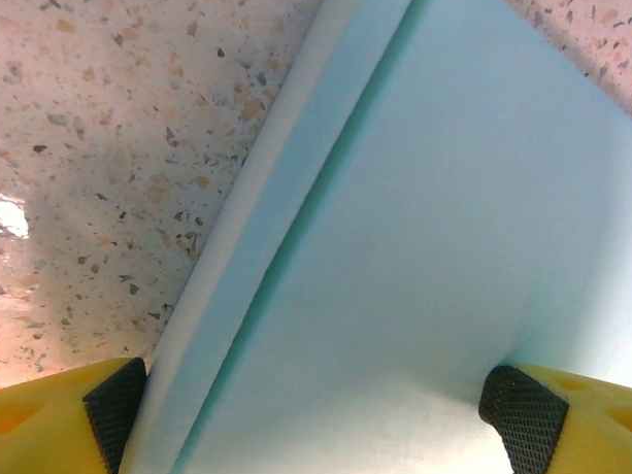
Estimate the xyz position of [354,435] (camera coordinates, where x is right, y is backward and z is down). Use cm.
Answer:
(0.9, -9.3, 4.6)

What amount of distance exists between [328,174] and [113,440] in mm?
68

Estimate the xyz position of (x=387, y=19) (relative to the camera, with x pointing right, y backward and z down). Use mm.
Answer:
(12, -69, -38)

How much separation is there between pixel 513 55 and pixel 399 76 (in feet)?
0.095

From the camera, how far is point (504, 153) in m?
0.090

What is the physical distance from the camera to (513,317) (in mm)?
102

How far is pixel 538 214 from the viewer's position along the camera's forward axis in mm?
97

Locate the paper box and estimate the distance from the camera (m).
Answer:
(430,245), 0.089 m

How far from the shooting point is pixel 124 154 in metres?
0.086

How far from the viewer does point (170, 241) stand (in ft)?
0.313

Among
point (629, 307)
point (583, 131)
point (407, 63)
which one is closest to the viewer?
point (407, 63)

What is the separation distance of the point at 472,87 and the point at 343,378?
68 mm

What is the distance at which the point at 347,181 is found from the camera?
0.077m

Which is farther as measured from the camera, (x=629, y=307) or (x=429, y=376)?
(x=629, y=307)

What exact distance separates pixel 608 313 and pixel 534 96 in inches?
2.76

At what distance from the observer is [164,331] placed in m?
0.099

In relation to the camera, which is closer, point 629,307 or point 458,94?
point 458,94

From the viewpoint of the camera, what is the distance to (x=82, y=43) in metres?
0.077
